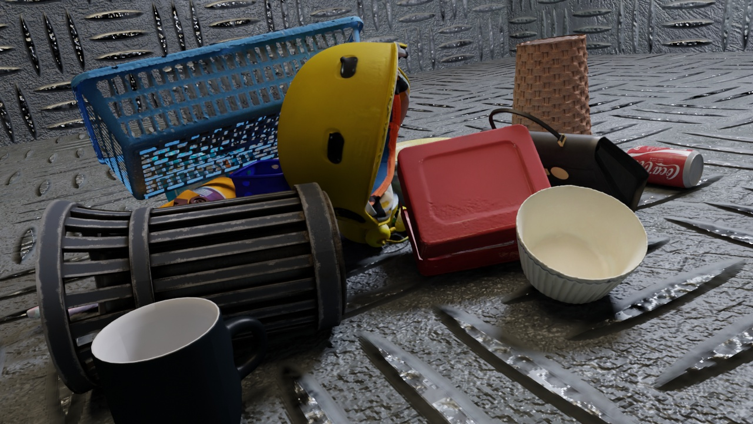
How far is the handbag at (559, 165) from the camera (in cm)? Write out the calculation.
Endpoints: (489, 124), (648, 175)
Real size ≈ 20.7 cm
Size in pixels = sqrt((648 - 489)^2 + (175 - 124)^2) = 167 px
Focal length ≈ 540 px
Depth = focal length * real size / size in pixels = 540 * 20.7 / 167 = 66.9 cm
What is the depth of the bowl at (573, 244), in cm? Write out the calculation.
Endpoints: (517, 244), (647, 244)
Real size ≈ 12.3 cm
Size in pixels = 647 - 517 = 130 px
Depth = focal length * real size / size in pixels = 540 * 12.3 / 130 = 51.1 cm
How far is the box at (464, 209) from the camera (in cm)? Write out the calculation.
Endpoints: (403, 213), (550, 183)
Real size ≈ 16.8 cm
Size in pixels = sqrt((550 - 403)^2 + (213 - 183)^2) = 150 px
Depth = focal length * real size / size in pixels = 540 * 16.8 / 150 = 60.5 cm
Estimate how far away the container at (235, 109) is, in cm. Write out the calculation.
Endpoints: (71, 87), (363, 26)
Real size ≈ 41.0 cm
Size in pixels = sqrt((363 - 71)^2 + (87 - 26)^2) = 298 px
Depth = focal length * real size / size in pixels = 540 * 41.0 / 298 = 74.3 cm
